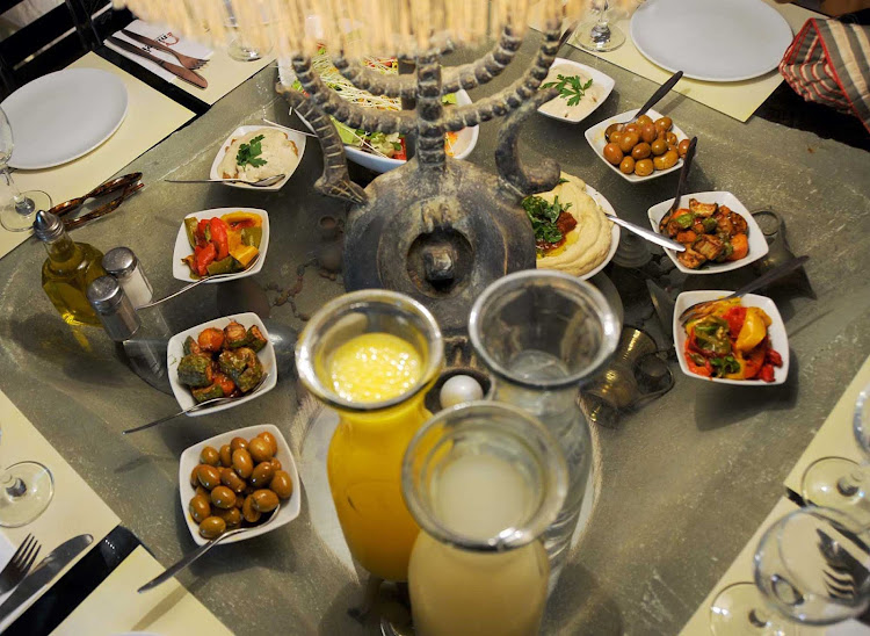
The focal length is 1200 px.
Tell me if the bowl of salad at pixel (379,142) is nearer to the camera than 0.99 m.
no
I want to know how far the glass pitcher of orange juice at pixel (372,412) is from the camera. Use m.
Depth: 0.871 m.
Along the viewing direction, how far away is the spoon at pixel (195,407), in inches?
Estimated at 47.3 in.
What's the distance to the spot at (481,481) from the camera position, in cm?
Somewhere near 85.2 cm.
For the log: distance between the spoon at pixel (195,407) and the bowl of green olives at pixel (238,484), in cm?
11.6 cm or so.
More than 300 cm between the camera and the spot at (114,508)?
no
